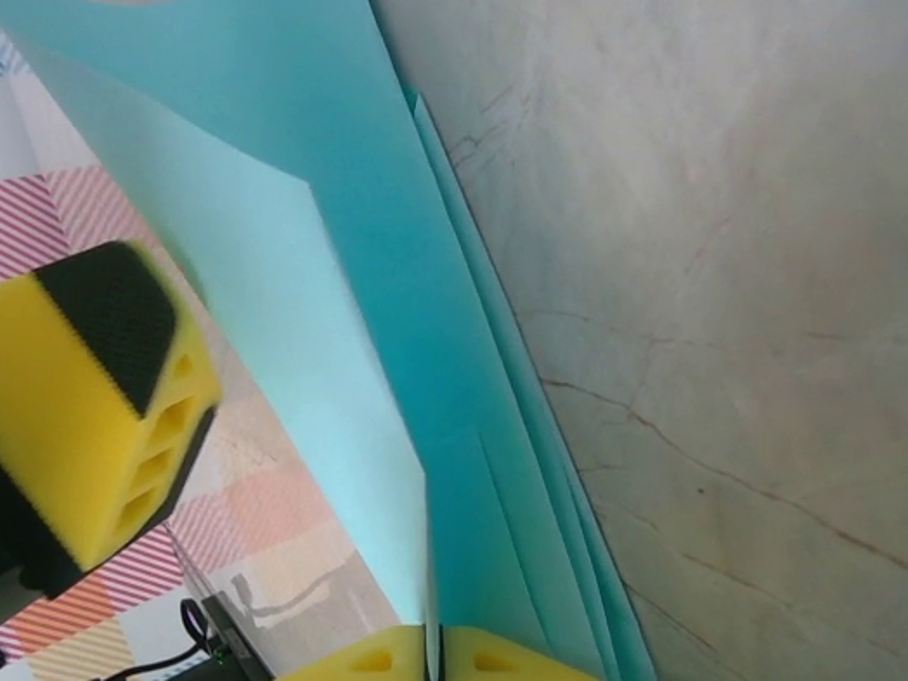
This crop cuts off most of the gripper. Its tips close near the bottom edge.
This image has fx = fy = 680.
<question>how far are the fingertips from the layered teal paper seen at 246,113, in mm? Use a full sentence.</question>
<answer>The distance from the fingertips to the layered teal paper seen at 246,113 is 78 millimetres.</answer>
